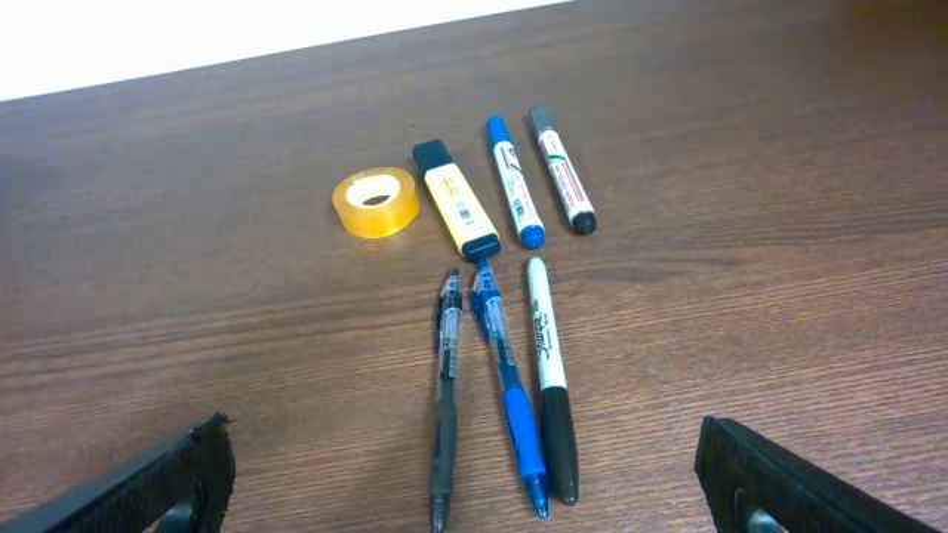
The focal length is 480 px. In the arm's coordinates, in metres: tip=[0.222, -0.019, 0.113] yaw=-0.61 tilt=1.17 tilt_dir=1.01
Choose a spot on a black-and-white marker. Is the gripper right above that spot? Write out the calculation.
Black-and-white marker: pixel (548, 376)
Spot straight below the gripper: below the image
Error right in the image ≈ 0.024 m
Error up in the image ≈ 0.077 m
Image right, in the arm's axes = (cos(yaw), sin(yaw)) = (cos(-0.61), sin(-0.61)) = (0.820, -0.573)
Image up, in the arm's axes = (-sin(yaw), cos(yaw)) = (0.573, 0.820)
Move = error right · image right + error up · image up = 0.024 · (0.820, -0.573) + 0.077 · (0.573, 0.820) = (0.064, 0.049) m
Target = tip + move = (0.222, -0.019) + (0.064, 0.049) = (0.286, 0.030) m
Length of the move = √(0.064² + 0.049²) = 0.081 m
Lined up (within 0.02 m)? 0.081 ≥ 0.02, so no
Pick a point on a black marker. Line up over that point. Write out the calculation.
Black marker: pixel (563, 169)
Spot straight below the gripper: below the image
Error right in the image ≈ 0.049 m
Error up in the image ≈ 0.230 m
Image right, in the arm's axes = (cos(yaw), sin(yaw)) = (cos(-0.61), sin(-0.61)) = (0.820, -0.573)
Image up, in the arm's axes = (-sin(yaw), cos(yaw)) = (0.573, 0.820)
Move = error right · image right + error up · image up = 0.049 · (0.820, -0.573) + 0.230 · (0.573, 0.820) = (0.172, 0.161) m
Target = tip + move = (0.222, -0.019) + (0.172, 0.161) = (0.394, 0.142) m
Length of the move = √(0.172² + 0.161²) = 0.236 m
Lined up to begin with (within 0.02 m)? 0.236 ≥ 0.02, so no
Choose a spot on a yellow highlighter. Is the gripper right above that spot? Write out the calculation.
Yellow highlighter: pixel (455, 200)
Spot straight below the gripper: below the image
Error right in the image ≈ -0.023 m
Error up in the image ≈ 0.204 m
Image right, in the arm's axes = (cos(yaw), sin(yaw)) = (cos(-0.61), sin(-0.61)) = (0.820, -0.573)
Image up, in the arm's axes = (-sin(yaw), cos(yaw)) = (0.573, 0.820)
Move = error right · image right + error up · image up = -0.023 · (0.820, -0.573) + 0.204 · (0.573, 0.820) = (0.098, 0.180) m
Target = tip + move = (0.222, -0.019) + (0.098, 0.180) = (0.320, 0.161) m
Length of the move = √(0.098² + 0.180²) = 0.205 m
Lined up (within 0.02 m)? 0.205 ≥ 0.02, so no
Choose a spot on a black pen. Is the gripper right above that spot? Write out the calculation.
Black pen: pixel (446, 400)
Spot straight below the gripper: below the image
Error right in the image ≈ -0.025 m
Error up in the image ≈ 0.069 m
Image right, in the arm's axes = (cos(yaw), sin(yaw)) = (cos(-0.61), sin(-0.61)) = (0.820, -0.573)
Image up, in the arm's axes = (-sin(yaw), cos(yaw)) = (0.573, 0.820)
Move = error right · image right + error up · image up = -0.025 · (0.820, -0.573) + 0.069 · (0.573, 0.820) = (0.019, 0.071) m
Target = tip + move = (0.222, -0.019) + (0.019, 0.071) = (0.241, 0.052) m
Length of the move = √(0.019² + 0.071²) = 0.073 m
Lined up (within 0.02 m)? 0.073 ≥ 0.02, so no
